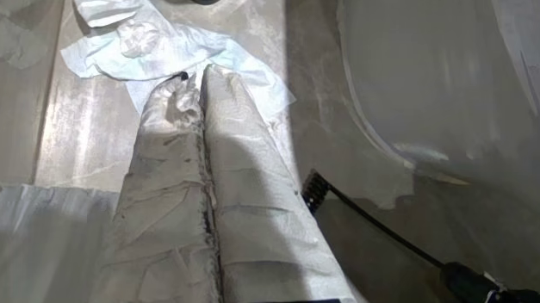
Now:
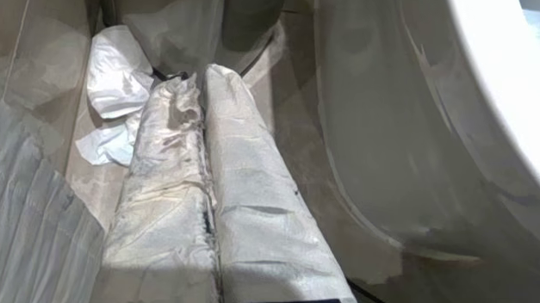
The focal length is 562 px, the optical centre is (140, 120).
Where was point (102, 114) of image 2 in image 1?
[90, 21]
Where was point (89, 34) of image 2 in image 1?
out of view
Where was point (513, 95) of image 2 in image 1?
out of view
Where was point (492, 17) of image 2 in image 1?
out of view
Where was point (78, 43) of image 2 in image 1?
out of view
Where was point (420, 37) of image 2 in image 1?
out of view
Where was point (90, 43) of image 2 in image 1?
out of view
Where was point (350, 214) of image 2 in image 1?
[363, 133]
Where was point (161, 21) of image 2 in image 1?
out of view
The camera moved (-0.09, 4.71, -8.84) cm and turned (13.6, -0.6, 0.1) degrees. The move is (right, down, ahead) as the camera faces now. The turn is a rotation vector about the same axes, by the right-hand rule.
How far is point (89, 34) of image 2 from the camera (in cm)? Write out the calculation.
Match in image 1: out of view, so can't triangulate
Estimated depth ≈ 77.4 cm
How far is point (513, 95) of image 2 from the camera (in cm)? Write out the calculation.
Match in image 1: out of view, so can't triangulate
Estimated depth ≈ 31.4 cm
